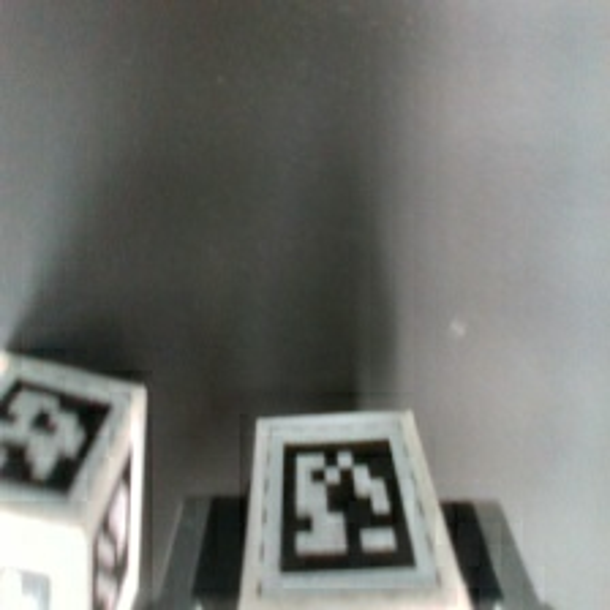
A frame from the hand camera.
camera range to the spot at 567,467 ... 10.4 cm
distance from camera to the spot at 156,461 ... 9.9 cm
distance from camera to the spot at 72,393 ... 8.9 cm
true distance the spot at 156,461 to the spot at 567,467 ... 9.7 cm
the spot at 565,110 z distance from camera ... 8.7 cm
